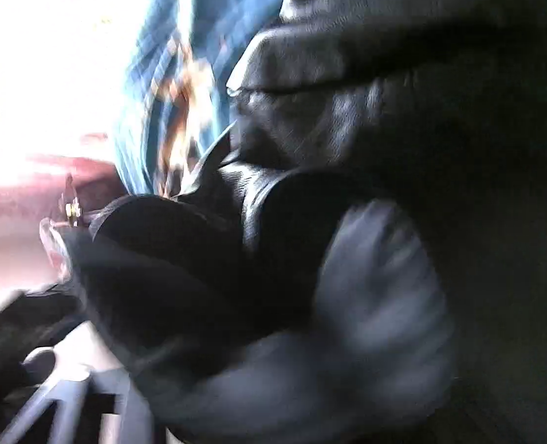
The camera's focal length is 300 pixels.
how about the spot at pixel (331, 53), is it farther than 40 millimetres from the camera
Yep.

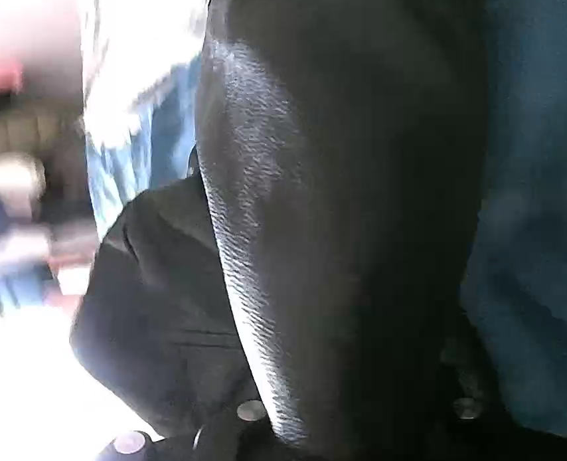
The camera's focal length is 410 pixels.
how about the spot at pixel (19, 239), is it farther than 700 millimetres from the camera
Yep.

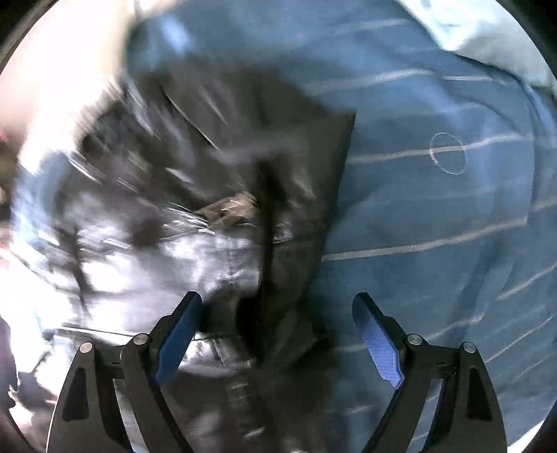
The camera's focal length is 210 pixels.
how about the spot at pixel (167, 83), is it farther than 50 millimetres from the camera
Yep.

